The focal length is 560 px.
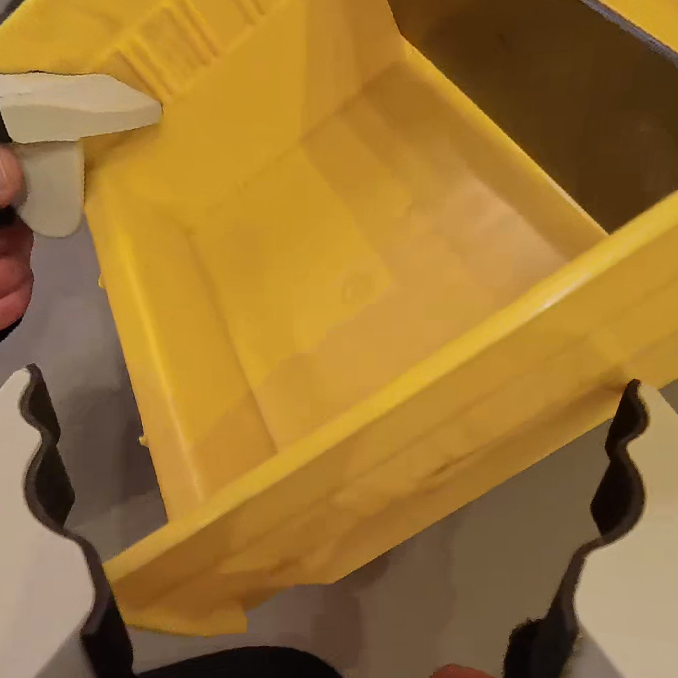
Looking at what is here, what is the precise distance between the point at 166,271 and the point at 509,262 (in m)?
0.13

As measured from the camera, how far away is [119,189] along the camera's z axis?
239 mm

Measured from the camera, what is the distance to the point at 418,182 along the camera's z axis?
22.7 centimetres

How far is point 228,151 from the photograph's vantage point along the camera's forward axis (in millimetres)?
260

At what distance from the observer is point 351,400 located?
7.65 inches

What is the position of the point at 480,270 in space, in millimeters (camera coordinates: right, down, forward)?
(48, -22, 198)

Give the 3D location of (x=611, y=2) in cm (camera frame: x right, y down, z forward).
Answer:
(9.7, -11.7, 22.0)

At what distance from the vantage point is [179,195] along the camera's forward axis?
0.861ft

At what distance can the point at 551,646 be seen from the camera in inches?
2.73

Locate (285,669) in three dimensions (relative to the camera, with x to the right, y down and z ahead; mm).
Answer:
(-20, 126, 198)

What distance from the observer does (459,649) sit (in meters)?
0.19

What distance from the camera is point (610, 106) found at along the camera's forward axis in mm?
143

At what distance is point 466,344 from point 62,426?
283 millimetres

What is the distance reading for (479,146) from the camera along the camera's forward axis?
0.22 metres
